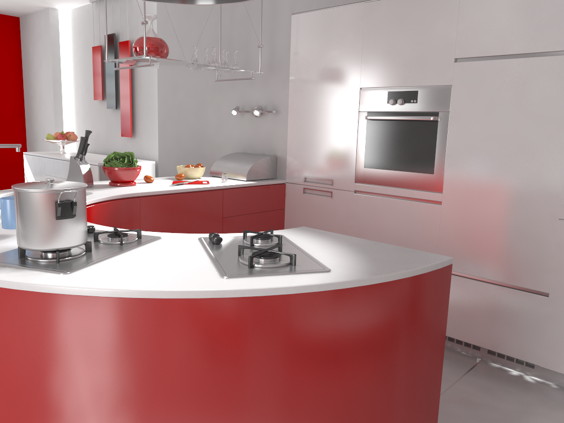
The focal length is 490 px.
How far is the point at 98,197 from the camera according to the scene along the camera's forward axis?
8.12 feet

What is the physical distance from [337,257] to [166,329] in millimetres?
560

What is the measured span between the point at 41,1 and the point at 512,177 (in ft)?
18.2

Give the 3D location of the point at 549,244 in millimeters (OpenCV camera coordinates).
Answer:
(1327, 165, 2419)

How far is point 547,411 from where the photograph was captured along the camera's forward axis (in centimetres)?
227

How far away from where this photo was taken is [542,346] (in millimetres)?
2490

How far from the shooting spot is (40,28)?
6134mm

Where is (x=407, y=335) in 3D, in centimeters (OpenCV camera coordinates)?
(36, 36, 140)

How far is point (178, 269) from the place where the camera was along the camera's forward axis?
4.25ft

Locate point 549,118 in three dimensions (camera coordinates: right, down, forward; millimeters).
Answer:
(1295, -451, 2361)

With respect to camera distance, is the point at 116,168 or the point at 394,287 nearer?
the point at 394,287

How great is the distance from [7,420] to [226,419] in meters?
0.55

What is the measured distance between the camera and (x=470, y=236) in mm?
2684

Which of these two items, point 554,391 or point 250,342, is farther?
point 554,391

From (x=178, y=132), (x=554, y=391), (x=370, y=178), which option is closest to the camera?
(x=554, y=391)

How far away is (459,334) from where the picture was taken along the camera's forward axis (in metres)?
2.79

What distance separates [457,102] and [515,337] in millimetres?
1292

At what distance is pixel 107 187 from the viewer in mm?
2858

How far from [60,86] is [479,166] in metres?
5.38

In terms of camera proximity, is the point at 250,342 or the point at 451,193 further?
the point at 451,193

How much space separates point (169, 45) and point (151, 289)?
3.70 m

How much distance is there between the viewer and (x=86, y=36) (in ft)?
19.0

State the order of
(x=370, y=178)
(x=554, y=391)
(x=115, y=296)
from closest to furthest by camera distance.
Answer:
(x=115, y=296) → (x=554, y=391) → (x=370, y=178)
